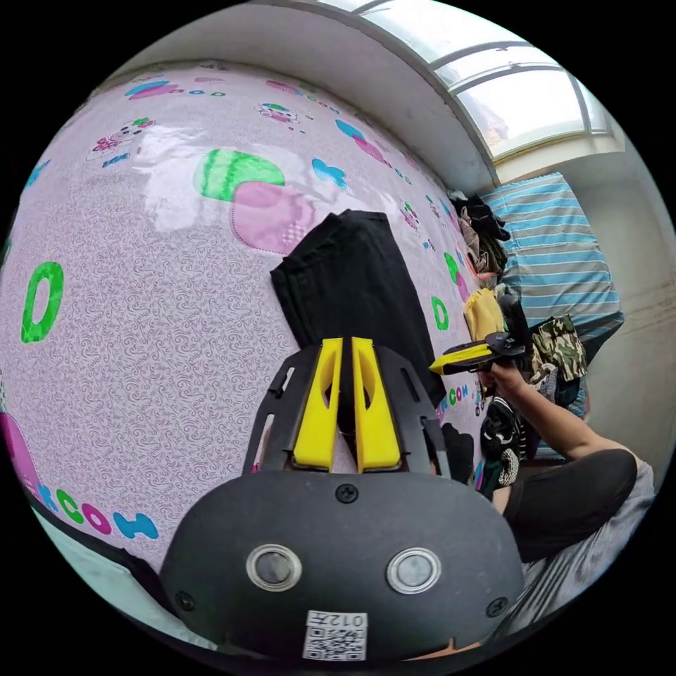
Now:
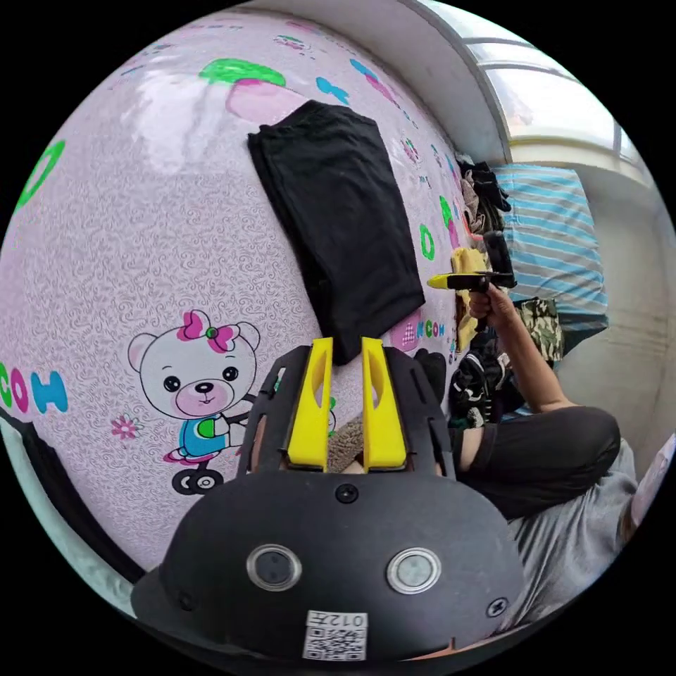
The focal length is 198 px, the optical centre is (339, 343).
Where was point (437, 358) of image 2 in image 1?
[465, 439]
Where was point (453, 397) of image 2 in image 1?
[485, 445]
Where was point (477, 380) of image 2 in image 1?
[506, 424]
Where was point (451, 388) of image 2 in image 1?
[481, 438]
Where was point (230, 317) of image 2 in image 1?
hidden
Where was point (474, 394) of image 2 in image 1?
[506, 437]
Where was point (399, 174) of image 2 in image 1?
[406, 255]
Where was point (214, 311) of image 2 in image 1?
hidden
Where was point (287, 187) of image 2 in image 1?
[312, 330]
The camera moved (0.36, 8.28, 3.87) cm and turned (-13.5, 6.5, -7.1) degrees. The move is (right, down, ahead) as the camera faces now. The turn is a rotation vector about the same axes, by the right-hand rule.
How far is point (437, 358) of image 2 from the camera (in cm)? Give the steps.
In image 1: (465, 439)
Lens distortion: too large to triangulate
Depth by eye: about 27.4 cm
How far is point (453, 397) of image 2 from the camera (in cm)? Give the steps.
In image 1: (485, 445)
Lens distortion: too large to triangulate
Depth by eye: about 58.3 cm
